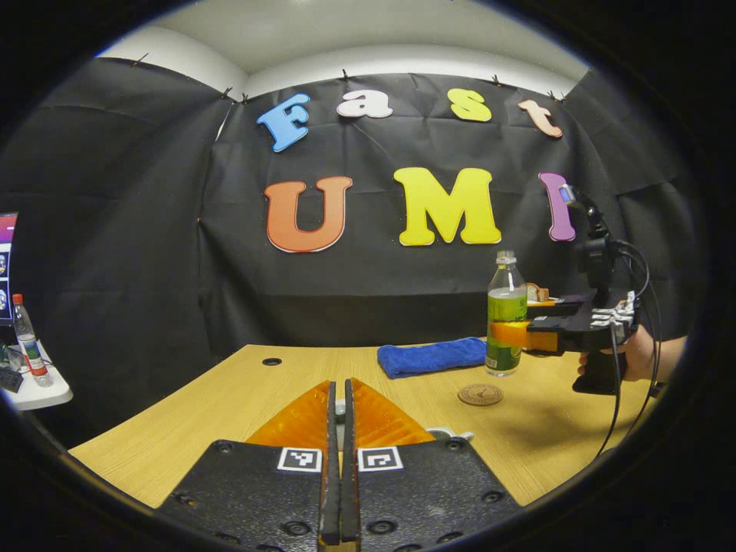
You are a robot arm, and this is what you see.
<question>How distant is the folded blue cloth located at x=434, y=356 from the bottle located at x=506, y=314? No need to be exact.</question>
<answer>328 mm</answer>
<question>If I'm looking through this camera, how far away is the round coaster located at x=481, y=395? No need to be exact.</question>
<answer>372 mm</answer>
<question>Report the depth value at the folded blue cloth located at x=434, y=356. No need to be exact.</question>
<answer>552 mm</answer>
